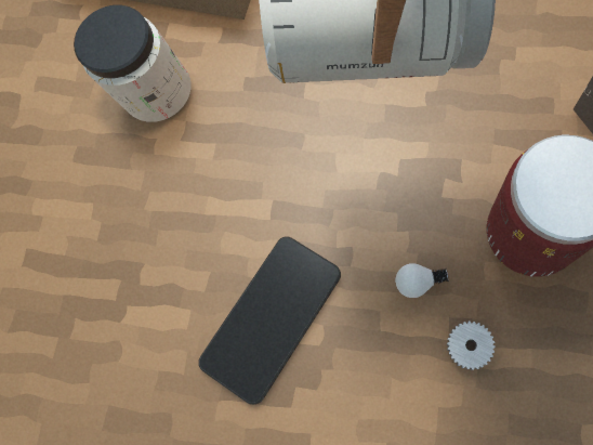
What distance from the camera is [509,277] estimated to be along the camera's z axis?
52.8 cm

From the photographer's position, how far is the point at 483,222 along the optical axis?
1.791ft

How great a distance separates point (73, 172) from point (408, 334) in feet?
1.261

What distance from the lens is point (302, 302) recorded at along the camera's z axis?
0.552m

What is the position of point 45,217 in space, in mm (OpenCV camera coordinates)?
(-254, -6, 634)

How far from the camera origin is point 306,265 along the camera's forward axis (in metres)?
0.560

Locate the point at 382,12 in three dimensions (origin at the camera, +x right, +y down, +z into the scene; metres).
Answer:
(0.036, -0.088, 0.240)

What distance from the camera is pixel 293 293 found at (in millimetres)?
555

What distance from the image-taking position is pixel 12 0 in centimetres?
71.7

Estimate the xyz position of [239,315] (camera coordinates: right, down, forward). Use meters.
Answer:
(-0.052, 0.087, 0.560)

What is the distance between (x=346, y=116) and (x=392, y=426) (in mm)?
303

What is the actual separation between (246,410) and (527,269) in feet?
0.927

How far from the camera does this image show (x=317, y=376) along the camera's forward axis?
1.772ft

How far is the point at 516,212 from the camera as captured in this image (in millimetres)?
421

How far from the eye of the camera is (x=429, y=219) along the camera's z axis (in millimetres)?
557
